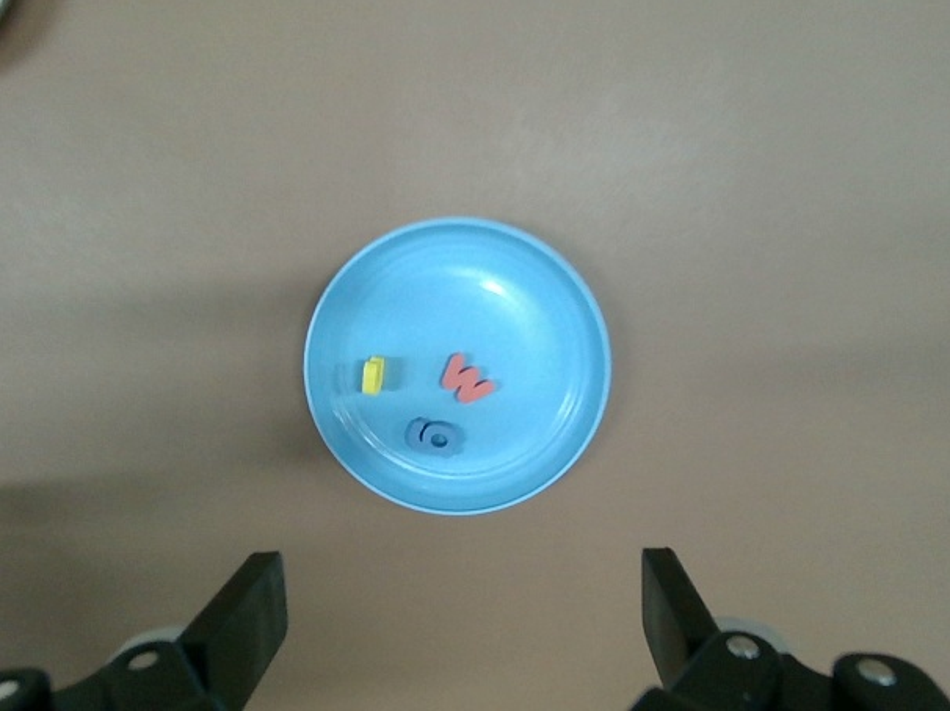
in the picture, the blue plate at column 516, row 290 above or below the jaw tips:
above
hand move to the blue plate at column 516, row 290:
2 centimeters to the right, 6 centimeters up and 25 centimeters forward
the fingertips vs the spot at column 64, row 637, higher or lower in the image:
higher
